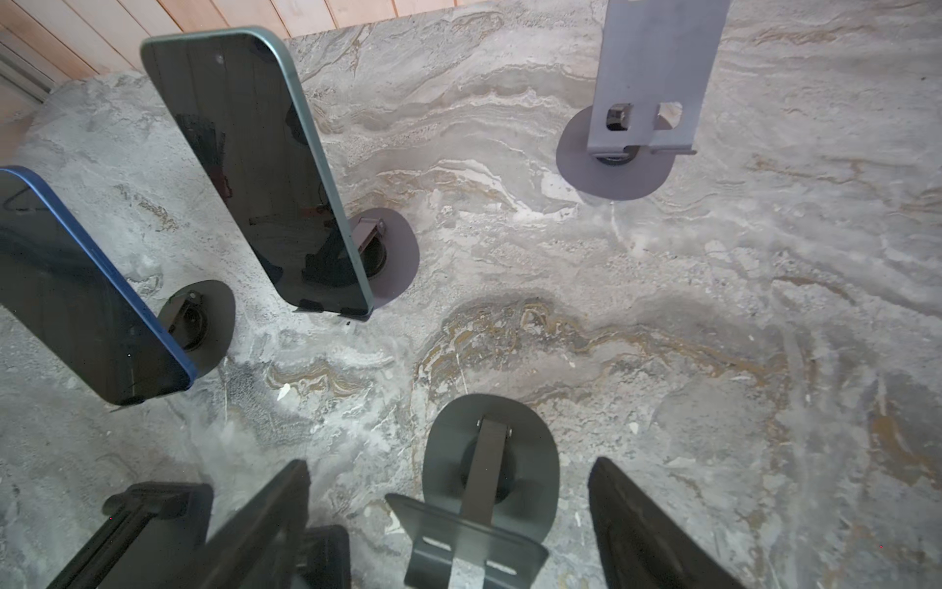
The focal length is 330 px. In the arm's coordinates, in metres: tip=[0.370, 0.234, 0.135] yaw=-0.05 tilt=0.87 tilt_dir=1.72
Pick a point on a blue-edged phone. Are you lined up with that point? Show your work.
Blue-edged phone: pixel (76, 291)
Where the gripper would land if it went straight down: (493, 457)
Gap right in the picture ≈ -0.247 m
Gap up in the picture ≈ 0.084 m
Picture right, in the arm's axes = (cos(yaw), sin(yaw)) = (cos(-0.05), sin(-0.05)) = (0.999, -0.050)
Picture up, in the arm's axes = (-sin(yaw), cos(yaw)) = (0.050, 0.999)
Move = gap right × picture right + gap up × picture up = -0.247 × (0.999, -0.050) + 0.084 × (0.050, 0.999) = (-0.243, 0.096) m
Goal = tip + move = (0.370, 0.234) + (-0.243, 0.096) = (0.127, 0.330) m
Distance to move = √((-0.243)² + 0.096²) = 0.261 m
Lined up (within 0.02 m)? 0.261 ≥ 0.02, so no
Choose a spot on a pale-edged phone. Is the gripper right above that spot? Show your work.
Pale-edged phone: pixel (254, 173)
Where the gripper would land if it went straight down: (493, 457)
Gap right in the picture ≈ -0.103 m
Gap up in the picture ≈ 0.122 m
Picture right, in the arm's axes = (cos(yaw), sin(yaw)) = (cos(-0.05), sin(-0.05)) = (0.999, -0.050)
Picture up, in the arm's axes = (-sin(yaw), cos(yaw)) = (0.050, 0.999)
Move = gap right × picture right + gap up × picture up = -0.103 × (0.999, -0.050) + 0.122 × (0.050, 0.999) = (-0.097, 0.127) m
Goal = tip + move = (0.370, 0.234) + (-0.097, 0.127) = (0.273, 0.361) m
Distance to move = √((-0.097)² + 0.127²) = 0.160 m
Lined up (within 0.02 m)? 0.160 ≥ 0.02, so no
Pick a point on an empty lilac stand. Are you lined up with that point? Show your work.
Empty lilac stand: pixel (652, 76)
Where the gripper would land if it went straight down: (493, 457)
Gap right in the picture ≈ 0.102 m
Gap up in the picture ≈ 0.187 m
Picture right, in the arm's axes = (cos(yaw), sin(yaw)) = (cos(-0.05), sin(-0.05)) = (0.999, -0.050)
Picture up, in the arm's axes = (-sin(yaw), cos(yaw)) = (0.050, 0.999)
Move = gap right × picture right + gap up × picture up = 0.102 × (0.999, -0.050) + 0.187 × (0.050, 0.999) = (0.111, 0.182) m
Goal = tip + move = (0.370, 0.234) + (0.111, 0.182) = (0.481, 0.416) m
Distance to move = √(0.111² + 0.182²) = 0.213 m
Lined up (within 0.02 m)? 0.213 ≥ 0.02, so no
